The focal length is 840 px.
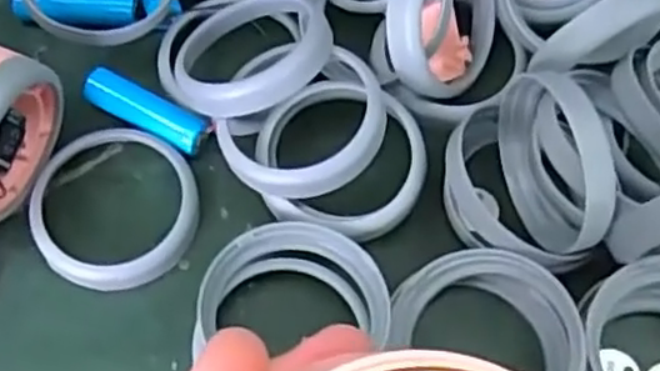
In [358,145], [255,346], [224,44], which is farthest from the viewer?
[224,44]

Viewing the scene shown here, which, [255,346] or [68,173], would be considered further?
[68,173]

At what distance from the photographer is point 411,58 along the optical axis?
288 millimetres

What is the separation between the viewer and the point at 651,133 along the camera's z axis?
0.905 feet

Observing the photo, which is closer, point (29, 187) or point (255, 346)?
point (255, 346)

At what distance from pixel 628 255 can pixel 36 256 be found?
191 mm

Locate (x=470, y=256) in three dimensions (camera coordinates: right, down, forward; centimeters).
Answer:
(4.4, 2.2, 27.3)

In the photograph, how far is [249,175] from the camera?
28.5 cm

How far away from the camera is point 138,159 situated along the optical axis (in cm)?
30.6

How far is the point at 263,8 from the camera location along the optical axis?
12.30 inches

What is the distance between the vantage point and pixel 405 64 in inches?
11.40

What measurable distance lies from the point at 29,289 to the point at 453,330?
0.470ft

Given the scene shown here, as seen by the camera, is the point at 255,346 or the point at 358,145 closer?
the point at 255,346

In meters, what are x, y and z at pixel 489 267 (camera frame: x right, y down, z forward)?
(0.049, 0.026, 0.272)

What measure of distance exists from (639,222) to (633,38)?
0.078 m

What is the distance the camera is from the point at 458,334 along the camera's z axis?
0.946 feet

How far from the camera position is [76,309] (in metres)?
0.285

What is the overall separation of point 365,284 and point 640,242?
83mm

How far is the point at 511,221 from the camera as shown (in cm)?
30.2

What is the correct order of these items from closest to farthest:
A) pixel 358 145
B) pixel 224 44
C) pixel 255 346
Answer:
pixel 255 346 → pixel 358 145 → pixel 224 44

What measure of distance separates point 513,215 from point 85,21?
0.179 metres

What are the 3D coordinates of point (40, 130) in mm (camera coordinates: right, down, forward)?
(-103, -19, 291)
